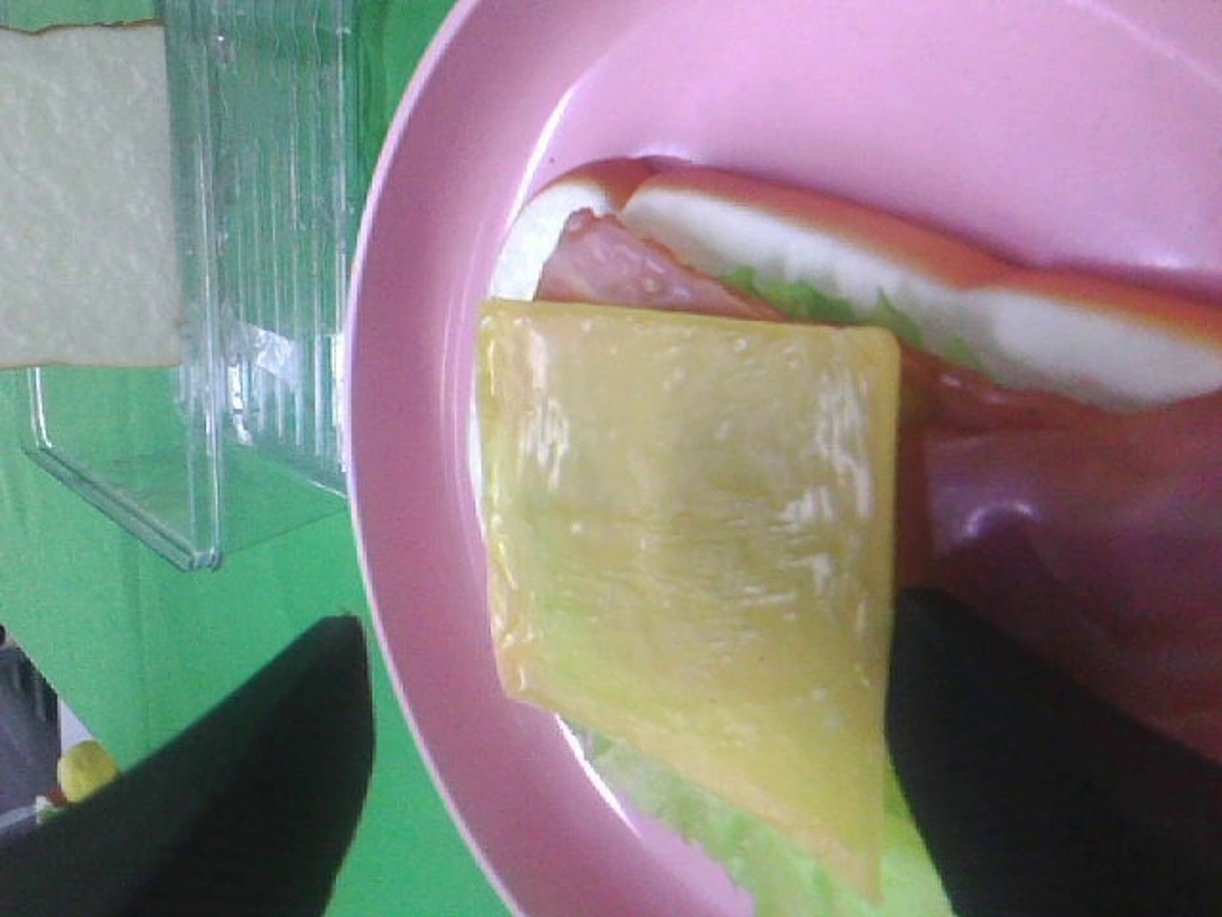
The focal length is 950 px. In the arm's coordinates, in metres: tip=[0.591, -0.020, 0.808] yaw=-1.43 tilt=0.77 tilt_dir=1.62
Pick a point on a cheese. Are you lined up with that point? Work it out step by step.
Cheese: at (688, 554)
Going straight down, the gripper lands at: (728, 602)
Offset right in the image: about -0.007 m
Offset up in the image: about 0.005 m
Image right, in the arm's axes = (cos(yaw), sin(yaw)) = (cos(-1.43), sin(-1.43)) = (0.140, -0.990)
Image up, in the arm's axes = (-sin(yaw), cos(yaw)) = (0.990, 0.140)
Move = offset right * image right + offset up * image up = -0.007 * (0.140, -0.990) + 0.005 * (0.990, 0.140) = (0.004, 0.008) m
Target = tip + move = (0.591, -0.020) + (0.004, 0.008) = (0.595, -0.012) m
Length of the move = sqrt(0.004^2 + 0.008^2) = 0.009 m
Lined up (within 0.02 m)? 0.009 < 0.02, so yes
